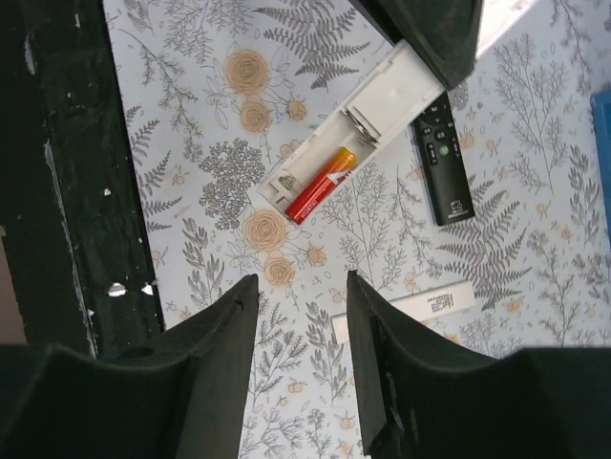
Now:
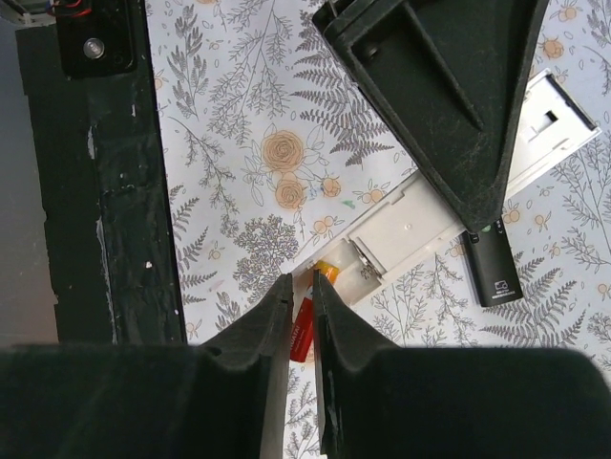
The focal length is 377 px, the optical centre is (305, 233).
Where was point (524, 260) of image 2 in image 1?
[476, 183]
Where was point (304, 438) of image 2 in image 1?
[274, 356]
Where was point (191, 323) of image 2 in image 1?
[157, 251]
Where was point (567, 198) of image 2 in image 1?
[515, 125]
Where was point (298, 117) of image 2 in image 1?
[262, 35]
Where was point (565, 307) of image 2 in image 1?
[510, 226]
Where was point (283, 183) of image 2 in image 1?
[247, 105]
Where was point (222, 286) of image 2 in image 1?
[188, 212]
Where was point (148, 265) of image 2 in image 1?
[106, 192]
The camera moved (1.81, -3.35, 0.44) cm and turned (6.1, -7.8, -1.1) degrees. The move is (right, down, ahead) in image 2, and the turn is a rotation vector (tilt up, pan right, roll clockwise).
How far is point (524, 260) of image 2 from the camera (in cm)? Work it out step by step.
Match in image 1: (476, 183)
Lens distortion: small
Without the rotation = (476, 183) rotated by (-6.1, 7.8, 1.1) degrees = (541, 225)
Disparity in y = 225 - 260 = -35 px
Pixels from centre = 225 - 233 = -8 px
Depth = (focal length × move down - pixels from centre × move ahead) / disparity = (377 × (-3.35) - (-8) × 0.44) / (-35) = (-1262.95 - (-3.52)) / (-35) = -1259.43 / (-35) = 36.0 cm
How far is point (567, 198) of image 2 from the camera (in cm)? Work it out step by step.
Match in image 1: (515, 125)
Lens distortion: small
Without the rotation = (515, 125) rotated by (-6.1, 7.8, 1.1) degrees = (584, 164)
Disparity in y = 164 - 198 = -34 px
Pixels from centre = 164 - 233 = -69 px
Depth = (focal length × move down - pixels from centre × move ahead) / disparity = (377 × (-3.35) - (-69) × 0.44) / (-34) = (-1262.95 - (-30.36)) / (-34) = -1232.59 / (-34) = 36.3 cm
